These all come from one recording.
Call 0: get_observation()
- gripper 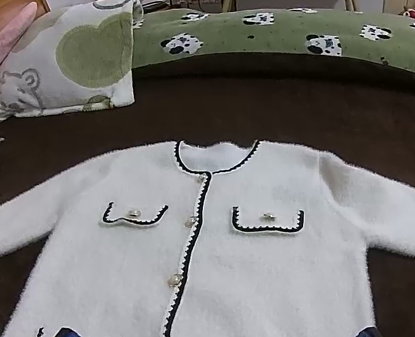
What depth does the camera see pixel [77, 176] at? It's roughly 66.0 centimeters from the lens.
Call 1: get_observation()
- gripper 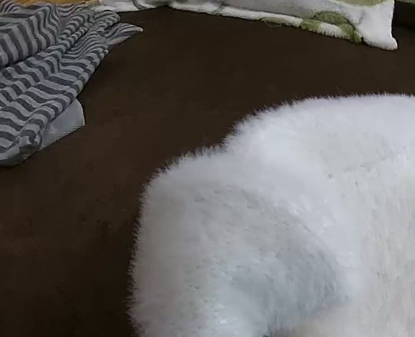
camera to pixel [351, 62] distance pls That's 39.9 centimeters.
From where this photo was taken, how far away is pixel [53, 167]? I'd estimate 29.2 centimeters.
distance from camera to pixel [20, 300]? The camera is 18.6 centimeters from pixel [20, 300].
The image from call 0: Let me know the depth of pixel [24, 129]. 91.0 centimeters or so.
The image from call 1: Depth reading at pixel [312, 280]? Maybe 9.7 centimeters.
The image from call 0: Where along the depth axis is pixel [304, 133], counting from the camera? Roughly 71.7 centimeters from the viewpoint.
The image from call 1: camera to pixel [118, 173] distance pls It's about 27.3 centimeters away.
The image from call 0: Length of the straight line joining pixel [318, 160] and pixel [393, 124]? Approximately 29.1 centimeters.
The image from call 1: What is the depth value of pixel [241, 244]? Looks like 9.3 centimeters.
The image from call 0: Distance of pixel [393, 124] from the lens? Its depth is about 72.7 centimeters.
